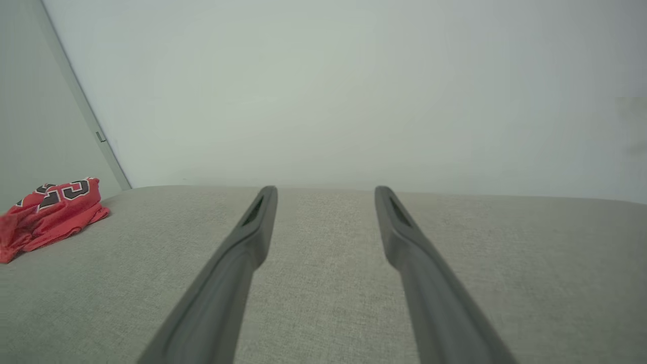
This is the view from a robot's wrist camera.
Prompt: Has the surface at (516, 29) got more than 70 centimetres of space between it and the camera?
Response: nope

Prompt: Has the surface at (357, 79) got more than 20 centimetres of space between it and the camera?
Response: yep

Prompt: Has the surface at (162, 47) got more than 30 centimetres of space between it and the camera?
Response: yep

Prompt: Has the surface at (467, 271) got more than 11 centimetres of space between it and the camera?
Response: yep

